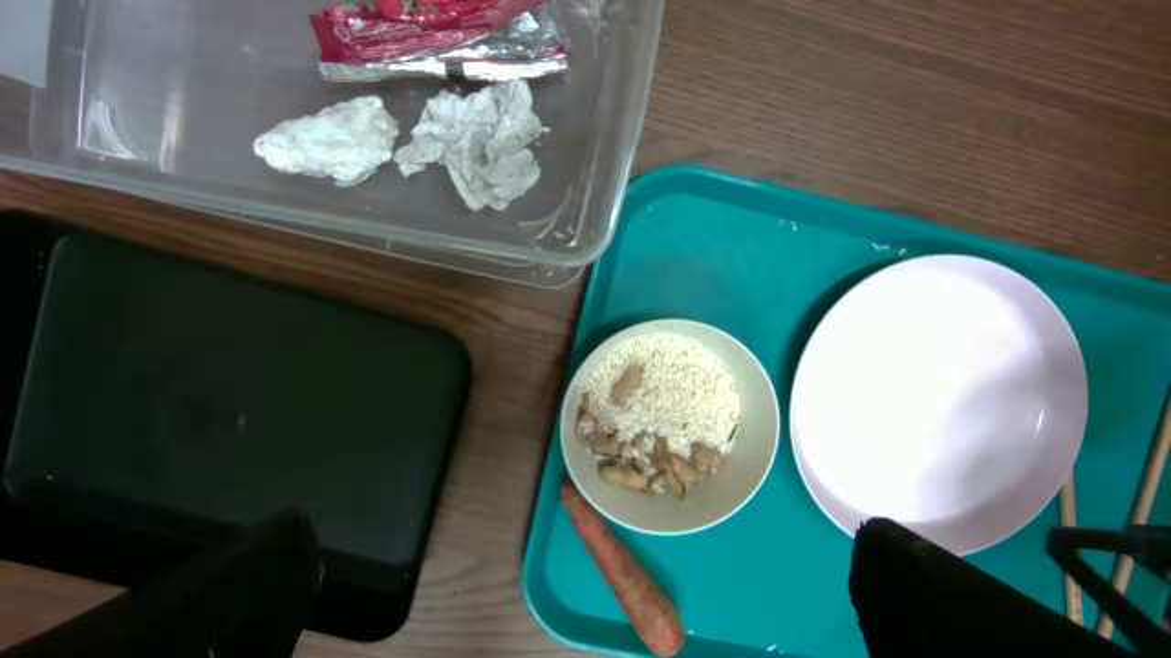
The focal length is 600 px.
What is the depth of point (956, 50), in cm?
36.0
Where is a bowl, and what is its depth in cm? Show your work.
Position in the image: (655, 514)
Endpoints: (592, 504), (748, 349)
Span in the image = √((748 − 592)² + (504 − 349)²) = 220 px
True span ≈ 12.2 cm
Distance = focal length × true span / span in the image = 600 × 12.2 / 220 = 33.3 cm
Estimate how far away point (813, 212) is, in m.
0.357
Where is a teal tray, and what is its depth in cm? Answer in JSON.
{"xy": [738, 254], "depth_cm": 36.2}
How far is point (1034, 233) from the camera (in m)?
0.372
